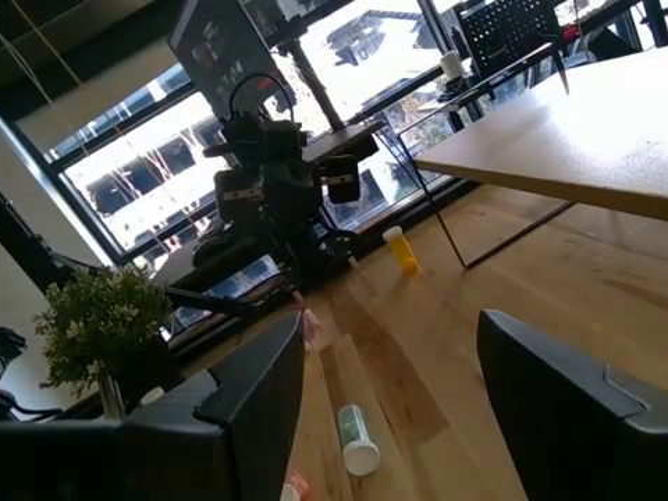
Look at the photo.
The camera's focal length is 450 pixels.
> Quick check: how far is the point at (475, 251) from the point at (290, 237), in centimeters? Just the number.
31.5
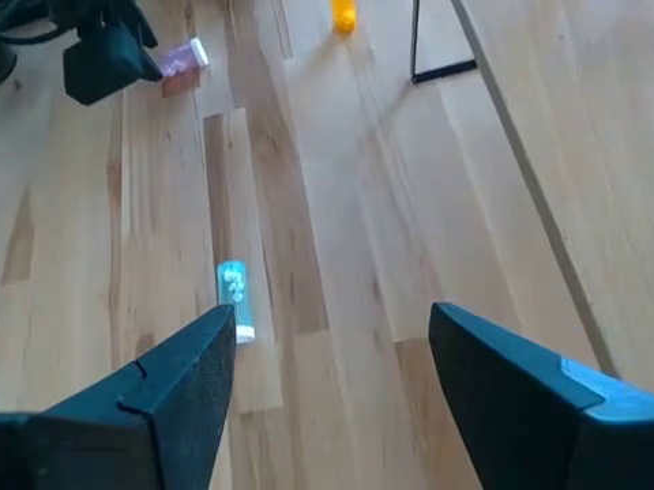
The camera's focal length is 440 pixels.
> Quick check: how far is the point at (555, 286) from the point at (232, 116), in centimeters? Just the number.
31.5
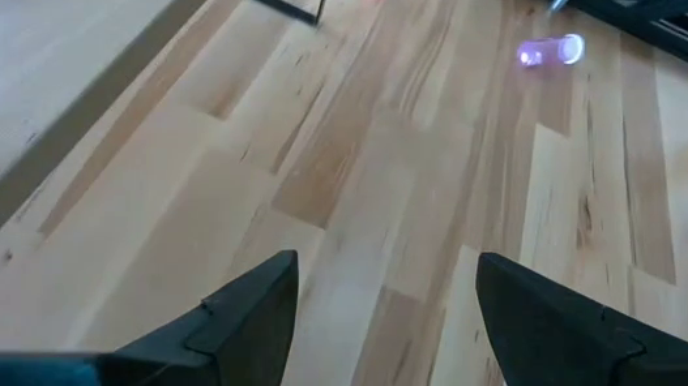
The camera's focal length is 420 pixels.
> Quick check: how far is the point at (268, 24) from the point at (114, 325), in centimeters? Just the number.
24.4
